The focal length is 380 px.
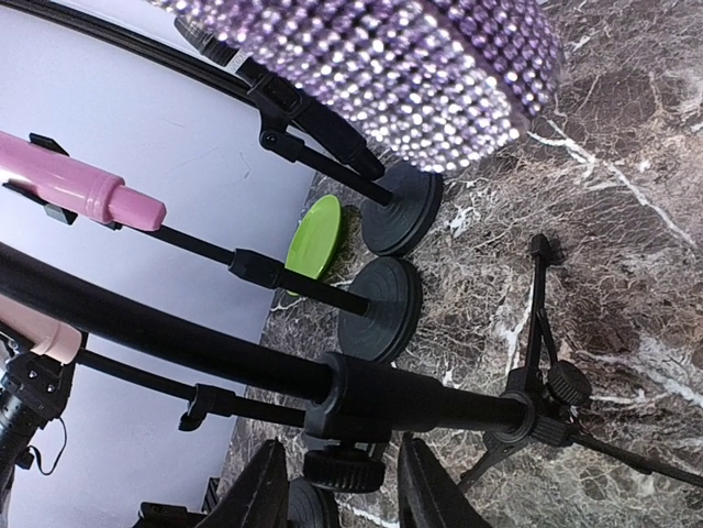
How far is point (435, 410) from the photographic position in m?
0.106

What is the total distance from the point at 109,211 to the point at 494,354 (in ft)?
0.863

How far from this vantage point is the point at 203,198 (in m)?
0.634

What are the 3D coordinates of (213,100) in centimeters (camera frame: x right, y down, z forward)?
(-24.4, -31.3, 64.6)

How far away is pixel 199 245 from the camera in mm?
273

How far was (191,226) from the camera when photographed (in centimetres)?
62.2

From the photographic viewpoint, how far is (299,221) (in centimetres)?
66.1

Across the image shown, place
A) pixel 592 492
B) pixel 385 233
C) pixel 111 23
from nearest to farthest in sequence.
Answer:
1. pixel 592 492
2. pixel 385 233
3. pixel 111 23

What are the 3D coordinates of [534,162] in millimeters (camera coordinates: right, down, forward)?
(146, -78, 253)

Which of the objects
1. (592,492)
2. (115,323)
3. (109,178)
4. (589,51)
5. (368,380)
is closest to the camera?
(115,323)

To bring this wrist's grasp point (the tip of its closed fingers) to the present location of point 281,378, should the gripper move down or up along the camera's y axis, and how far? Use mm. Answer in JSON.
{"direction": "up", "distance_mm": 25}

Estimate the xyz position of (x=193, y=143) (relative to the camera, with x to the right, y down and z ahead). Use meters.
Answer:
(-0.269, -0.221, 0.627)

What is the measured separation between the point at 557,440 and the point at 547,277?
121 mm

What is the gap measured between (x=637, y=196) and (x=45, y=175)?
362 millimetres

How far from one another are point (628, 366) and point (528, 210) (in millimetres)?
133

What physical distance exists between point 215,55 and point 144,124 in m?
0.424

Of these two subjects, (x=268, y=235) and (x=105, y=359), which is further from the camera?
(x=268, y=235)

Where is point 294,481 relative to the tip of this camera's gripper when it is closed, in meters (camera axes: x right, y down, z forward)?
(-0.048, 0.170, 0.248)

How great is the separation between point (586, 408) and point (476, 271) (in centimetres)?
13.4

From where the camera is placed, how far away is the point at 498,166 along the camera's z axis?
0.286 metres

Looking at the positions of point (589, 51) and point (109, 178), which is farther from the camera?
point (589, 51)

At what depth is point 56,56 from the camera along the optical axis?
19.34 inches

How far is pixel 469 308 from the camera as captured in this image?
0.264 m

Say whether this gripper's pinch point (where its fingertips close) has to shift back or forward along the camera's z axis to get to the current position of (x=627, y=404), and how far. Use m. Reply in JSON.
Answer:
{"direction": "forward", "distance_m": 0.049}

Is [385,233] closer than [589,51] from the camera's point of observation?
No

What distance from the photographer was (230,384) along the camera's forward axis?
2.058ft

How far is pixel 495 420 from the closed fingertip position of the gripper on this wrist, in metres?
0.063
